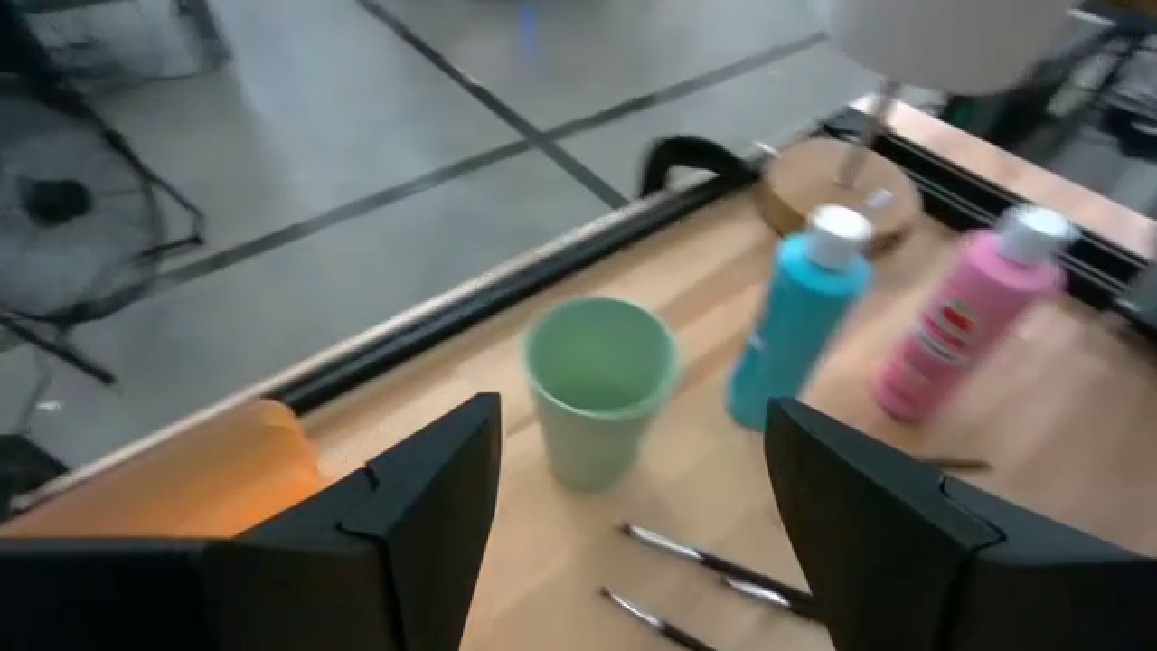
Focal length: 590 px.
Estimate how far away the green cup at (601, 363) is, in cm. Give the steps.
True span ≈ 10.5 cm
Edge pixels: (585, 298), (628, 468)
Span in the image = √((628 - 585)² + (468 - 298)²) = 175 px
Distance from the camera = focal length · true span / span in the image = 590 · 10.5 / 175 = 35.4 cm
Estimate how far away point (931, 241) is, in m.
0.553
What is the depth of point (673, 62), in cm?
263.9
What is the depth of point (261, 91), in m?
2.326
